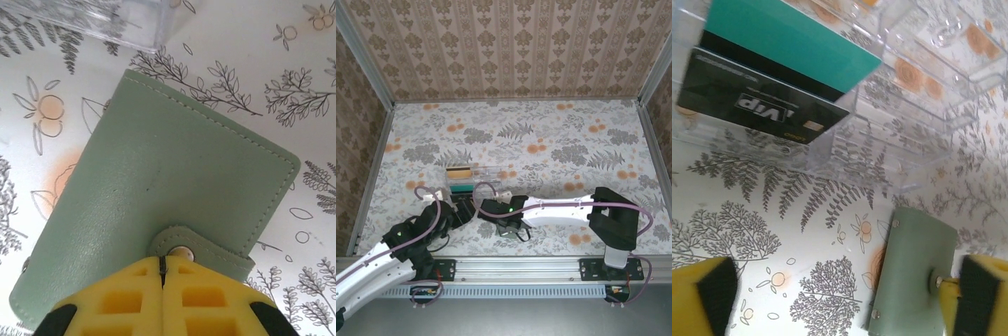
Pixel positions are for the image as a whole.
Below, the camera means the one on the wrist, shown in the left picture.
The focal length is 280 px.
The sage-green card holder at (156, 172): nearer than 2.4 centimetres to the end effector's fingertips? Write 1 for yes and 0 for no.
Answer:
0
